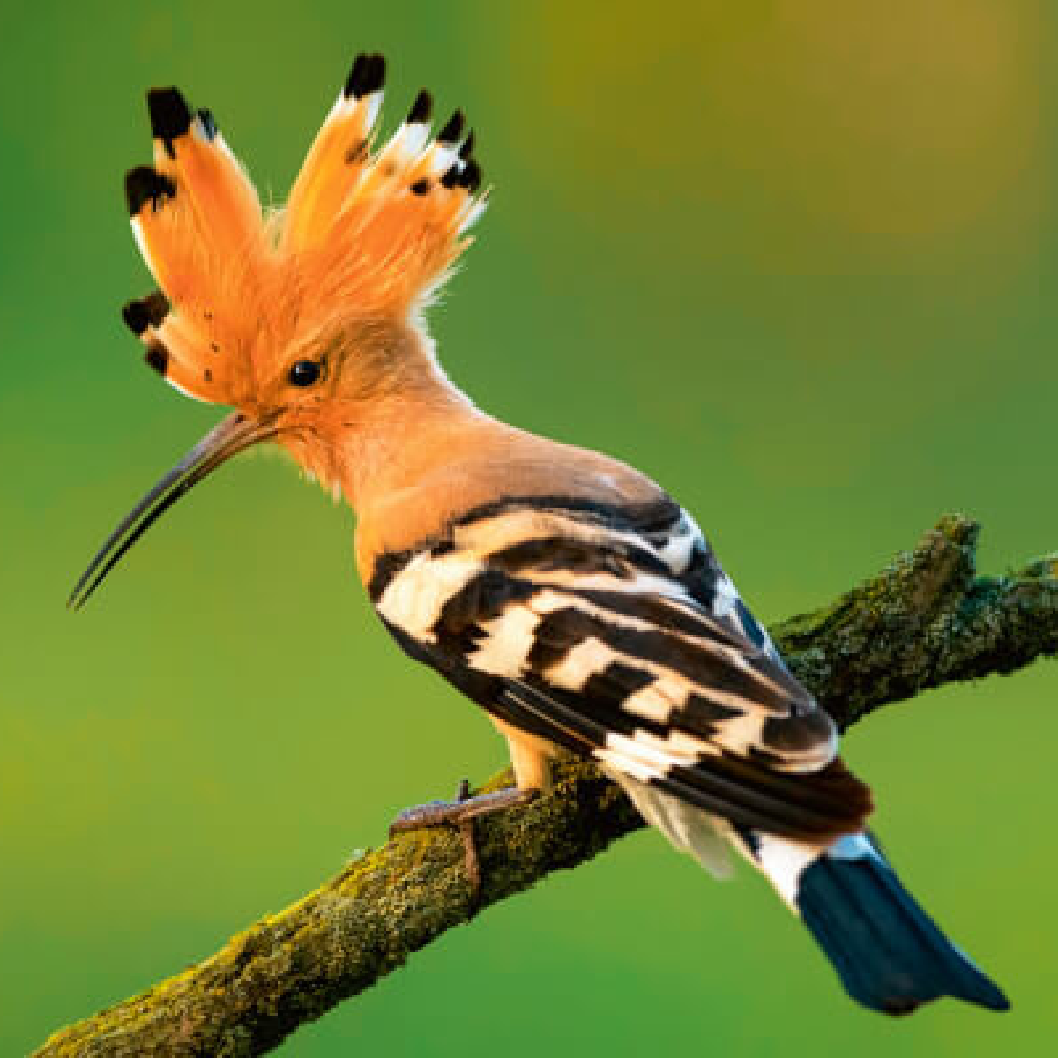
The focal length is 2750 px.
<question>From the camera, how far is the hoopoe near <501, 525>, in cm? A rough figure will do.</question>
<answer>51 centimetres</answer>
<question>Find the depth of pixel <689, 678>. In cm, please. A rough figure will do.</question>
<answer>46 centimetres</answer>
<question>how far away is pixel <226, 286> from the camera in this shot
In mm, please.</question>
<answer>556 millimetres</answer>
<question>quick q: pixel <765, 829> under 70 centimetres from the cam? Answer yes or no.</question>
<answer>Yes</answer>
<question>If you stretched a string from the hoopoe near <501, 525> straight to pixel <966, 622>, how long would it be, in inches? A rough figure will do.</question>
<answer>3 inches</answer>
